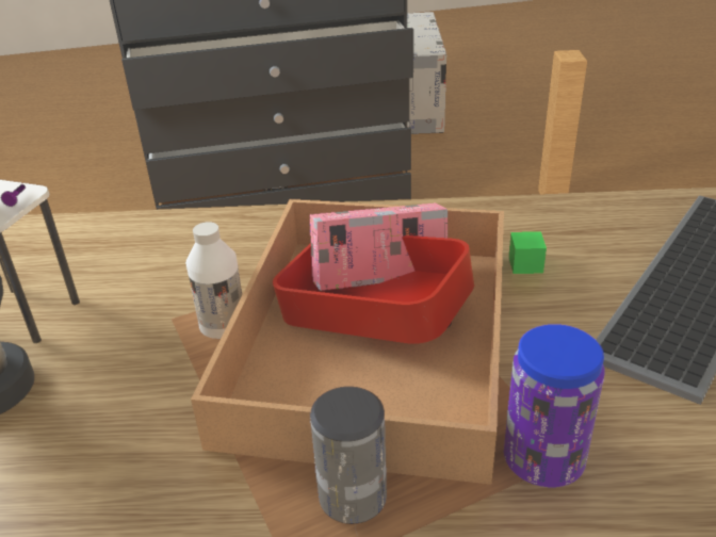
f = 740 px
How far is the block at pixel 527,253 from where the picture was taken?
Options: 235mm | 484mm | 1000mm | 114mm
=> 1000mm
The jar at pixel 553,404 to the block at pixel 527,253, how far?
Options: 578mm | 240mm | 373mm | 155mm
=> 373mm
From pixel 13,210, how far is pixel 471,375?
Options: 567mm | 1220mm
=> 567mm
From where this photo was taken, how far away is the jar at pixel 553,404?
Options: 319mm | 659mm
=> 659mm
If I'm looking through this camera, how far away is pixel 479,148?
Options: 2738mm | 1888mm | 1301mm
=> 2738mm
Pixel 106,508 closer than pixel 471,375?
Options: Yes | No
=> Yes
